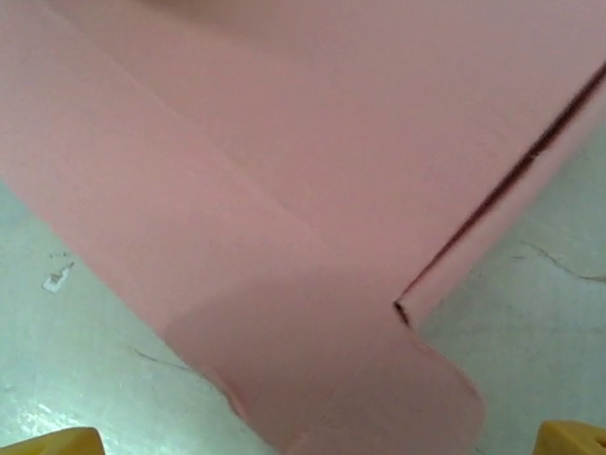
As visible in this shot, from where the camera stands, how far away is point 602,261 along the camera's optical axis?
14.2 cm

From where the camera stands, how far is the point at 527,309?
5.58 inches

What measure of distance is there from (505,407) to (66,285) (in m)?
0.13

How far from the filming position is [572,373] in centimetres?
13.7

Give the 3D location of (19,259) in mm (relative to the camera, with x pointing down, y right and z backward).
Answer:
(10, -89, -162)

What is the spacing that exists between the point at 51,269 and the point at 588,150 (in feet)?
0.54

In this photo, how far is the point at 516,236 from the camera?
146 millimetres

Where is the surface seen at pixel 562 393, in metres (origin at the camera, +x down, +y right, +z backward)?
(0.045, 0.070, -0.136)

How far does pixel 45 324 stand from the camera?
6.20 inches

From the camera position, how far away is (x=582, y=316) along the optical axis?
0.14 m

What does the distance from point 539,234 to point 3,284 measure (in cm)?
16.1

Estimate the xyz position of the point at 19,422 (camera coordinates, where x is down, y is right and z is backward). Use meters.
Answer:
(0.058, -0.085, -0.153)

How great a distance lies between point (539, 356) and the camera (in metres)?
0.14

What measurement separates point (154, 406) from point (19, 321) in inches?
1.99

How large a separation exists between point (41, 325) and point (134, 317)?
0.03 meters

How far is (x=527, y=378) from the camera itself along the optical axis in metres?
0.14

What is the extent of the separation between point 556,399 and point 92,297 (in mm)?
136

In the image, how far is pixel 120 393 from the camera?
0.494 feet
